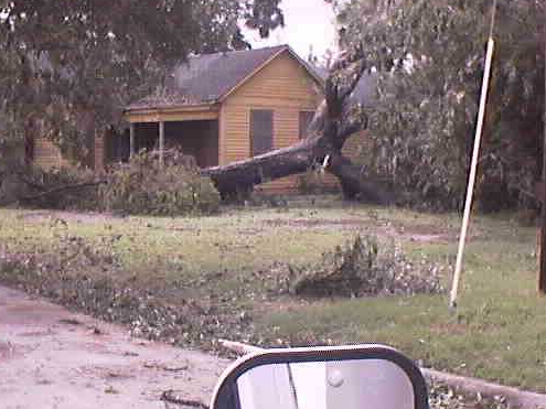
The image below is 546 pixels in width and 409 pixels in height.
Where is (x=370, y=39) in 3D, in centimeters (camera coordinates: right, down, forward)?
(178, -303, 1901)

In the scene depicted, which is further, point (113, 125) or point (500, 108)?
point (500, 108)

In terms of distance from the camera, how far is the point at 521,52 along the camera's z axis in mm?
17582

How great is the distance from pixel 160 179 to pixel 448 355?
16.4 metres

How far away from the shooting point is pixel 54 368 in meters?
8.17

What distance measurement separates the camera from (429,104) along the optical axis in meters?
20.1

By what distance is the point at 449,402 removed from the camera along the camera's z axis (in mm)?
7313

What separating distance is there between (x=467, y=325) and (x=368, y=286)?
218 cm

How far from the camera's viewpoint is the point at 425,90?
20354 mm

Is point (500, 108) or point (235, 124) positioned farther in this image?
point (235, 124)

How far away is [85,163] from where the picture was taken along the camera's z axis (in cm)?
3444

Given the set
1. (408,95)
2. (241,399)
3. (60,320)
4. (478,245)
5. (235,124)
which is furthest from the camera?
(235,124)

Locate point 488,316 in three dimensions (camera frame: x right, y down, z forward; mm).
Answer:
(2033, 1063, 9871)

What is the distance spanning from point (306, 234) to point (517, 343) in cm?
1021

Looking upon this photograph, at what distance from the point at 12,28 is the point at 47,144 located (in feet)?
81.3

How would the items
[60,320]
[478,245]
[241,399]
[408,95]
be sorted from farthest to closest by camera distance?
[408,95] > [478,245] > [60,320] > [241,399]

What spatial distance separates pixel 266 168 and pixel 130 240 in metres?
10.8

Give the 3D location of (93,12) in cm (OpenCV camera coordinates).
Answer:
(-229, -245, 1324)

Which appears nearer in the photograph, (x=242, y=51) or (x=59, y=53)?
(x=59, y=53)

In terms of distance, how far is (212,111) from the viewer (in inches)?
1295

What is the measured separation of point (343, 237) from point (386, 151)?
720 cm

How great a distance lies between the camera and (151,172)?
79.3 ft

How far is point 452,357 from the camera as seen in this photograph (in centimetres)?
833
